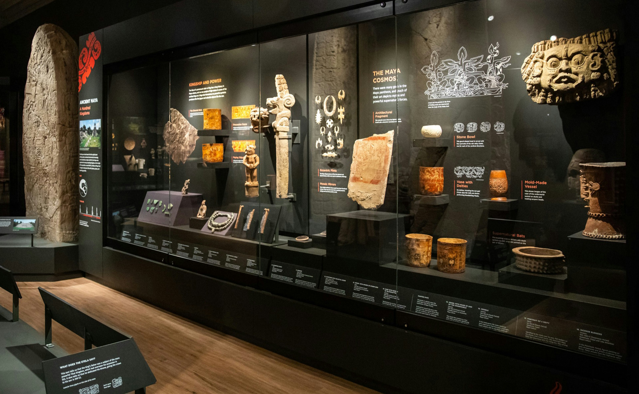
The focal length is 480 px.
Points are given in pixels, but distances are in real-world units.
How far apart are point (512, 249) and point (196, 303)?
2.87 meters

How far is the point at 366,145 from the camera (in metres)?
3.15

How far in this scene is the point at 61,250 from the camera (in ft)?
19.7

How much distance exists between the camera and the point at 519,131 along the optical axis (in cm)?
257

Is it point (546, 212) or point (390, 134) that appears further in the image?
point (390, 134)

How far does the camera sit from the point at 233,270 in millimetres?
4121

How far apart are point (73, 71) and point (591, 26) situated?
6228mm

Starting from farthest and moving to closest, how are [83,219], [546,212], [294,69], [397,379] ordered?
1. [83,219]
2. [294,69]
3. [397,379]
4. [546,212]

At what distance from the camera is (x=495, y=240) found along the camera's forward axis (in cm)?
267

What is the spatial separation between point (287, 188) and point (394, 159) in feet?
3.41

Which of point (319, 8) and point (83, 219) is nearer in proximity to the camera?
point (319, 8)

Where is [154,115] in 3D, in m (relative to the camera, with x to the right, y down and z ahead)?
(-1.72, -0.85, 5.02)

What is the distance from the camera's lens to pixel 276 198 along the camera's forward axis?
12.5 ft

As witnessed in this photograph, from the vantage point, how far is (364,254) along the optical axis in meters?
3.20

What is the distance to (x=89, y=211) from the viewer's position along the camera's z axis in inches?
231

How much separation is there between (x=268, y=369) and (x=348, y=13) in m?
2.52

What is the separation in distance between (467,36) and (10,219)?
556cm

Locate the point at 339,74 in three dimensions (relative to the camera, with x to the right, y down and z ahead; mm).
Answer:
(136, -841, 3320)

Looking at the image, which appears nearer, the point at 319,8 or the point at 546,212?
the point at 546,212

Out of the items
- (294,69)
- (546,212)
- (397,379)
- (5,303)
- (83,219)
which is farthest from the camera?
(83,219)

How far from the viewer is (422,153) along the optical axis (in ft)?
9.50

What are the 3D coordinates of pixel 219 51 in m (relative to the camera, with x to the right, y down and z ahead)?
(-0.88, -1.27, 4.21)

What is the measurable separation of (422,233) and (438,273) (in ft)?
0.85
